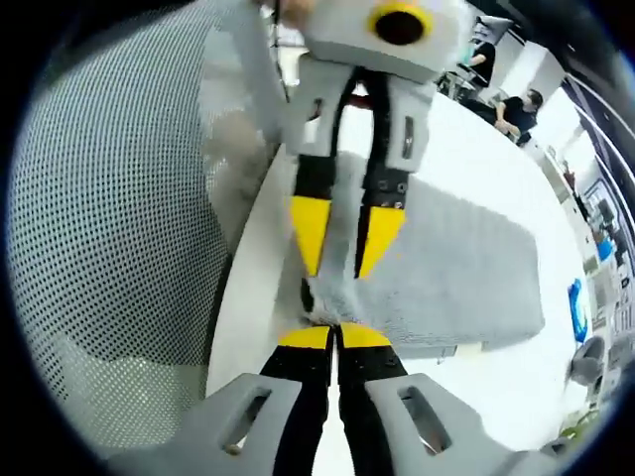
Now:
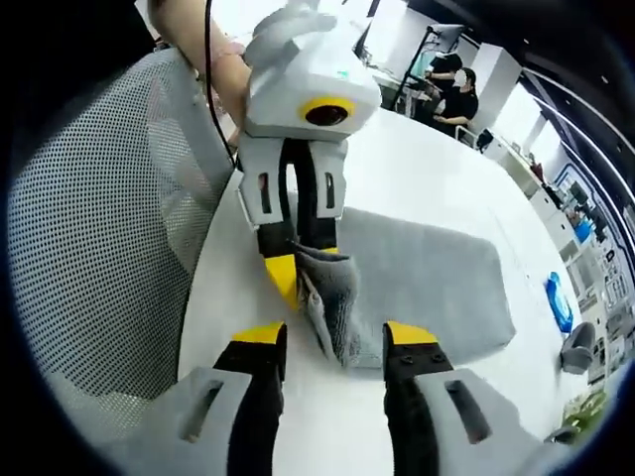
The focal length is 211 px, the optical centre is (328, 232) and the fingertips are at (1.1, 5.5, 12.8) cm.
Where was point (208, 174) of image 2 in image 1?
[262, 130]
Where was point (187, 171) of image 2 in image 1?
[240, 122]
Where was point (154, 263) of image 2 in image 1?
[191, 222]
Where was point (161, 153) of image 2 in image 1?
[215, 97]
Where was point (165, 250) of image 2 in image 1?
[204, 210]
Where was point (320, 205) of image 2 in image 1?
[394, 153]
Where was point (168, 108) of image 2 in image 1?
[227, 51]
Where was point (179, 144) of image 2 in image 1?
[235, 91]
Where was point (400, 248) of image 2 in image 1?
[454, 223]
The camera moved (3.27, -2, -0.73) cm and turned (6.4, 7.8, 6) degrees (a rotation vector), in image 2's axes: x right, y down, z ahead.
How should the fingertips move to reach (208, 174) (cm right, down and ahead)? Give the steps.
Match in image 1: (262, 130)
Lens distortion: too large to triangulate
Depth ≈ 22.7 cm
Right of the camera ≈ -15.1 cm
Down from the camera ≈ -7.3 cm
From the fingertips = (right, down, depth) - fingertips = (-15.1, -7.3, 22.7) - (1.1, 5.5, 12.8) = (-16.2, -12.8, 9.9) cm
Would the fingertips close on that exact spot? no
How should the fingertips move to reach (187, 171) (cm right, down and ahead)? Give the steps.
Match in image 1: (240, 122)
Lens distortion: too large to triangulate
Depth ≈ 18.9 cm
Right of the camera ≈ -15.8 cm
Down from the camera ≈ -6.8 cm
From the fingertips = (right, down, depth) - fingertips = (-15.8, -6.8, 18.9) - (1.1, 5.5, 12.8) = (-16.9, -12.3, 6.1) cm
Would the fingertips close on that exact spot? no
